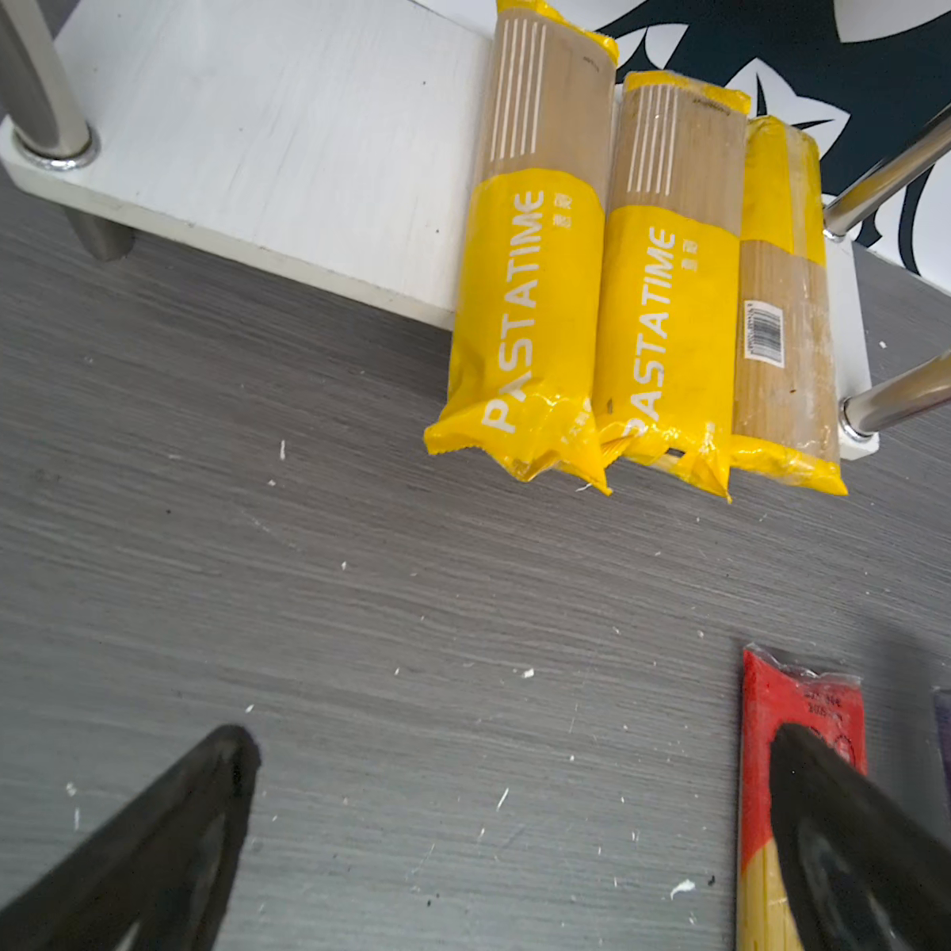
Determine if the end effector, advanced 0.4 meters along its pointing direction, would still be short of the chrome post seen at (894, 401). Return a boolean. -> false
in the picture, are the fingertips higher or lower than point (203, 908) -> In the picture, the fingertips appear higher than point (203, 908).
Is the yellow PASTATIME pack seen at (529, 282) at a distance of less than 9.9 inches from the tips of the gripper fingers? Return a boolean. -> true
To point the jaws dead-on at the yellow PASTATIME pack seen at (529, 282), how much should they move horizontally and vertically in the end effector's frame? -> To line the gripper up with the yellow PASTATIME pack seen at (529, 282) in its own frame, it should move 1.5 centimeters to the right and 4.5 centimeters up.
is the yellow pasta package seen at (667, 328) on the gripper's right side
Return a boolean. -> true
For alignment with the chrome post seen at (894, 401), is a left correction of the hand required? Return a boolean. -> false
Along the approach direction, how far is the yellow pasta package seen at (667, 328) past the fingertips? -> The axial distance from the jaws to the yellow pasta package seen at (667, 328) is 22.0 centimeters.
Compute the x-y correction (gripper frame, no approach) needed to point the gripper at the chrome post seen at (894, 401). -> The in-plane displacement from the gripper axis to the chrome post seen at (894, 401) amounts to 24.2 centimeters to the right and 2.9 centimeters down.
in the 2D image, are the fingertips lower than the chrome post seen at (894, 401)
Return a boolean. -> True.
